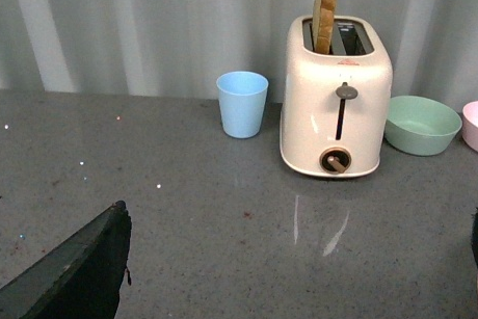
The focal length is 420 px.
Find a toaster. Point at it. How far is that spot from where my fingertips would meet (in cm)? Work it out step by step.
Where the fingertips would meet: at (298, 217), depth ≈ 10.2 cm
Toaster: at (336, 91), depth ≈ 46.9 cm
Forward = object depth - fingertip depth = 46.9 - 10.2 = 36.7 cm
Right of the fingertips ≈ 7.4 cm
Down from the fingertips ≈ -6.4 cm
Straight-line distance = √(forward² + right² + down²) = √(36.7² + 7.4² + (-6.4)²) = 38.0 cm
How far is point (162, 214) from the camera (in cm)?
50.2
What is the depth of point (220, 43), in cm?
68.9
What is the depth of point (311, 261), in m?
0.447
